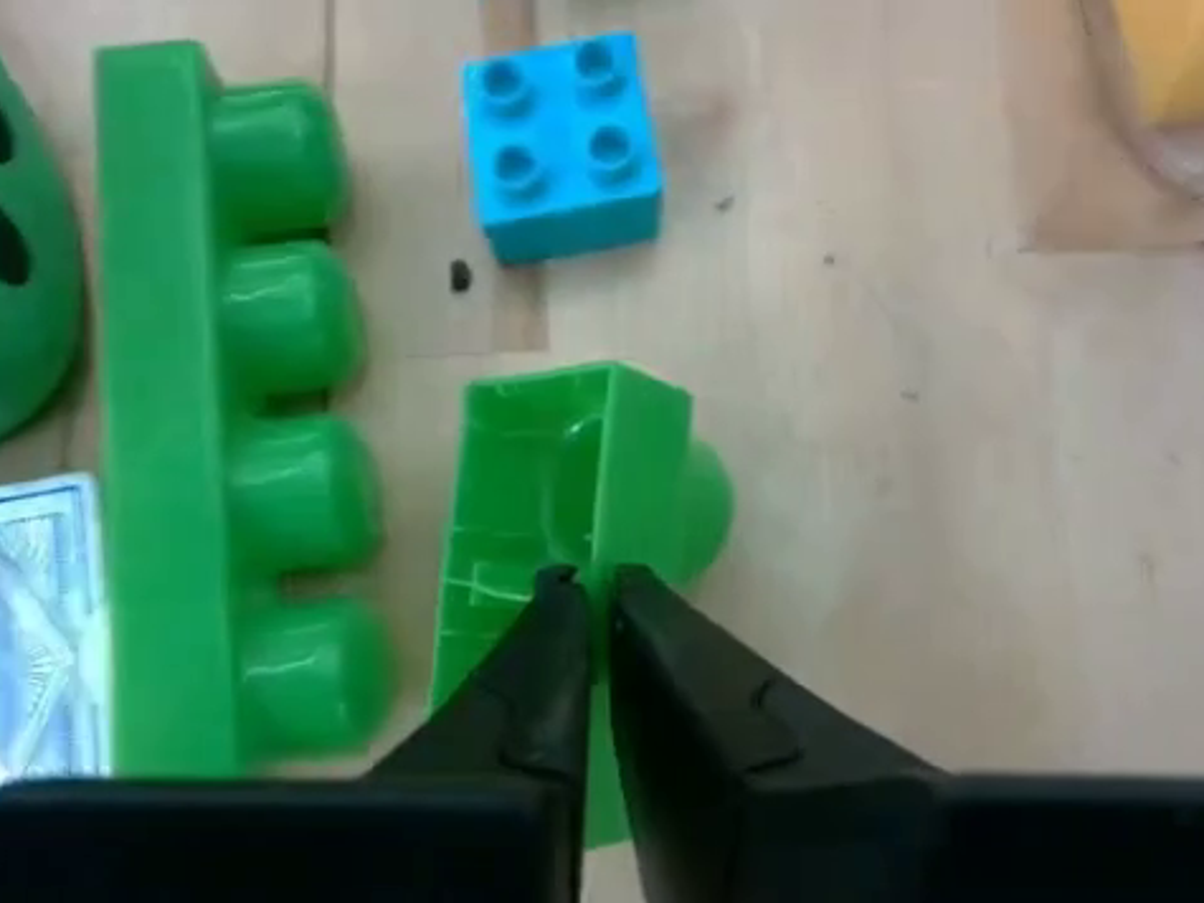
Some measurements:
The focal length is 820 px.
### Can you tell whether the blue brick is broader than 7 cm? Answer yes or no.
No

